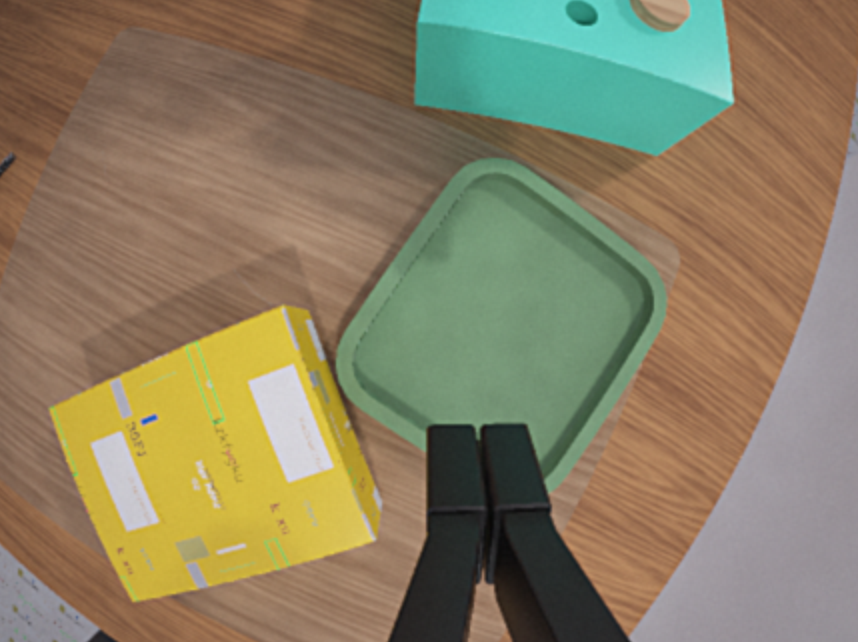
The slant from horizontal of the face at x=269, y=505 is 0°.
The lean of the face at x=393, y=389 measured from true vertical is 89°.
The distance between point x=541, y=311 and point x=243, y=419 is 5 inches.
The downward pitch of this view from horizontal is 87°.
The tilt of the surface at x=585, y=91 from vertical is 0°.
